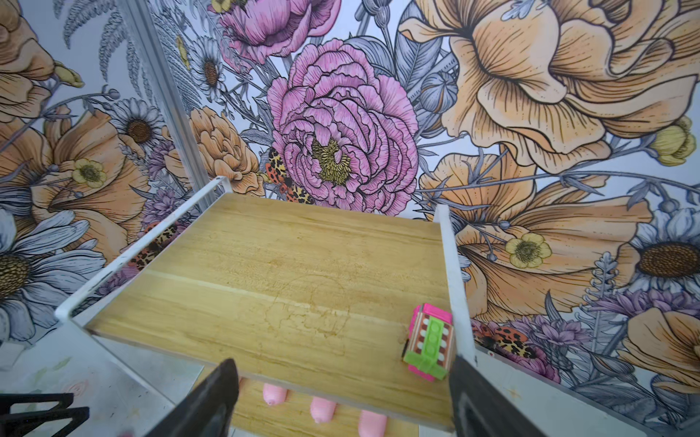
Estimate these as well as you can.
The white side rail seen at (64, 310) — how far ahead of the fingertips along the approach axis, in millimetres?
75 mm
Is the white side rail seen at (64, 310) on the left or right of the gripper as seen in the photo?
left
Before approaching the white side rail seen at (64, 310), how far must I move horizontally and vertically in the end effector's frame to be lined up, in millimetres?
left: 201 mm, down: 41 mm
